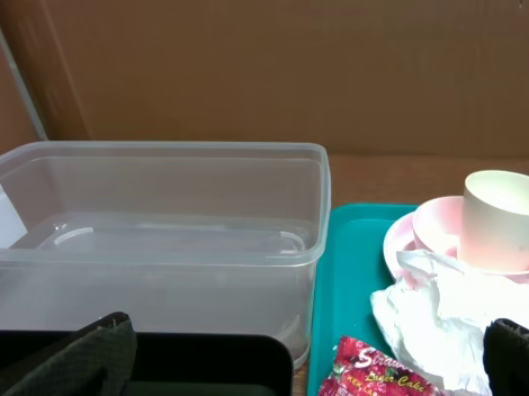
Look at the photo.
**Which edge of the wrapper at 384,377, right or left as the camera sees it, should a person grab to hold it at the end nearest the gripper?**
Left.

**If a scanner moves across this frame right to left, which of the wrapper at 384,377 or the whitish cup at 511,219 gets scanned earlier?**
The whitish cup.

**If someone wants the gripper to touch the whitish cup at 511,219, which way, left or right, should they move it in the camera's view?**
Right.

